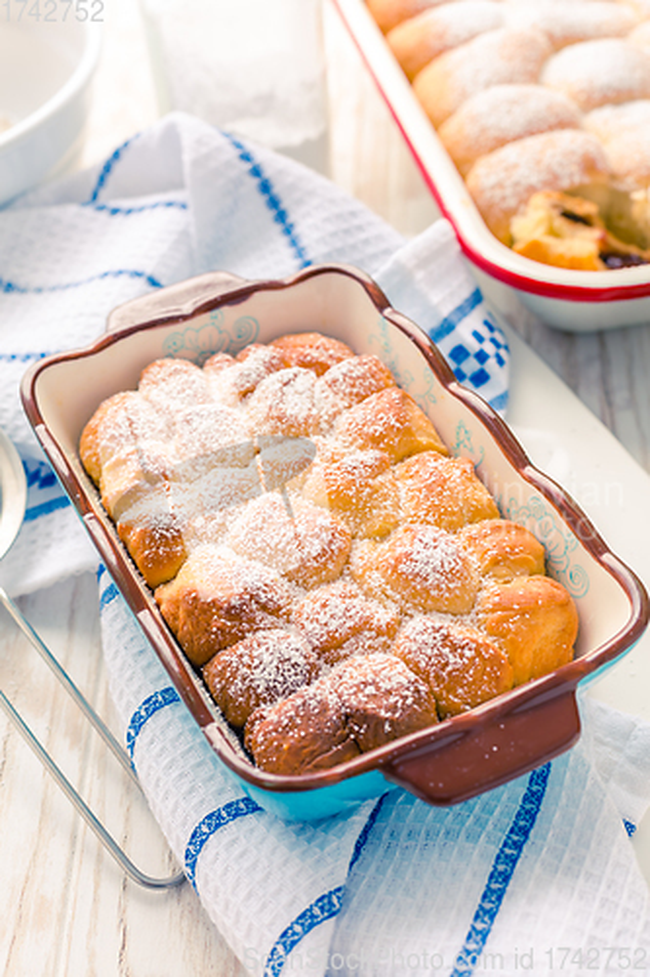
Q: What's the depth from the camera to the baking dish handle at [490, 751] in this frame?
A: Its depth is about 492mm.
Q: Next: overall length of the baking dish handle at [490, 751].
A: I make the baking dish handle at [490, 751] about 70mm.
